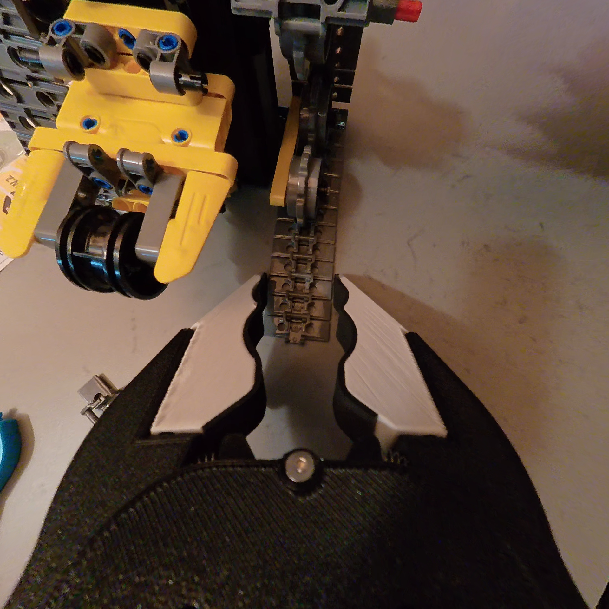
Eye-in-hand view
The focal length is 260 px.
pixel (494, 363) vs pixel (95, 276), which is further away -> Pixel (494, 363).
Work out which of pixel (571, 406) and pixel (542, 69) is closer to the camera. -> Pixel (571, 406).
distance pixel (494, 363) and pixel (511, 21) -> 11.0 inches.
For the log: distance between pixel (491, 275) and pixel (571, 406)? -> 3.3 inches.
